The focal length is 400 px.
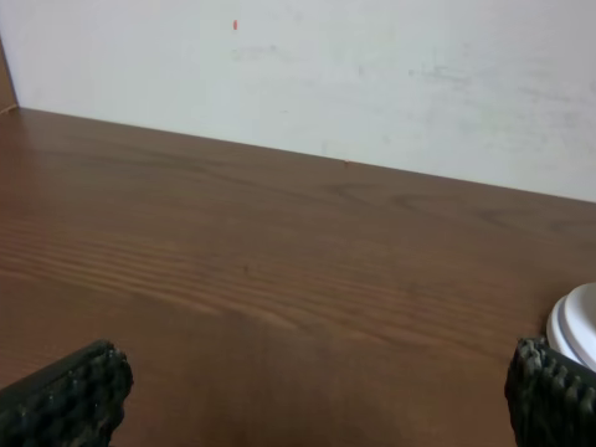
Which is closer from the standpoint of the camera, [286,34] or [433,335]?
[433,335]

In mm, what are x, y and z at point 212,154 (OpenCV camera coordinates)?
(-120, -98, 580)

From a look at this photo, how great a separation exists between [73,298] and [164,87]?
0.376 metres

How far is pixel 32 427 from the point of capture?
0.069 m

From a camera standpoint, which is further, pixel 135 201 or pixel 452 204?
pixel 452 204

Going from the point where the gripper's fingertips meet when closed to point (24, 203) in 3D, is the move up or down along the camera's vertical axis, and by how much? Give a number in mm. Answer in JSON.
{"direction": "up", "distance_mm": 55}

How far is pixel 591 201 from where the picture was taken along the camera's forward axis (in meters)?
0.575

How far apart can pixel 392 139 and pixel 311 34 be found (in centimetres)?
18.4

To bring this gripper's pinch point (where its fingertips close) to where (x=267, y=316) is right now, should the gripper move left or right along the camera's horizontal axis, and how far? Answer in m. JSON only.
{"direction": "left", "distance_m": 0.029}

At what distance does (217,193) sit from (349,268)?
0.193 meters

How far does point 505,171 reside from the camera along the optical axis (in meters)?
0.579

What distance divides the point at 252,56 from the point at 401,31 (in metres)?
0.201

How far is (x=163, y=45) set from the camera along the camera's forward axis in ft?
1.867

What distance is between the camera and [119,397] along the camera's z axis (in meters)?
0.094

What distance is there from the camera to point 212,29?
548 mm

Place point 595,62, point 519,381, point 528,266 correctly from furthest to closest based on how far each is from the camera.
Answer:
point 595,62 > point 528,266 > point 519,381

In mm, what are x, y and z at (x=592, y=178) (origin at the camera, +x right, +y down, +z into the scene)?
(433, -67, 563)

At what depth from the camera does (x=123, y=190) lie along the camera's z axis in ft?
1.551

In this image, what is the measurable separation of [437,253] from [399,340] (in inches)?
5.56

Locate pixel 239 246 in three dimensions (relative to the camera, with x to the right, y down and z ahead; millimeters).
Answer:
(-57, 23, 403)

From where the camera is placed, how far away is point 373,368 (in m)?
0.293

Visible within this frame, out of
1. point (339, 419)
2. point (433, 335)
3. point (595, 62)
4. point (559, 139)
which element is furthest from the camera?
point (559, 139)

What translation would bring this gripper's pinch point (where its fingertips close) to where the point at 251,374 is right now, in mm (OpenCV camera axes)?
(-37, 70, 185)

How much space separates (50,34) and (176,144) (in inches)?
9.17

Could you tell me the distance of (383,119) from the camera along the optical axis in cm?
57.1

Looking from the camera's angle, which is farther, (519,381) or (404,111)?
(404,111)

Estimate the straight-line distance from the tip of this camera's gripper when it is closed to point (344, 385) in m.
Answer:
0.201
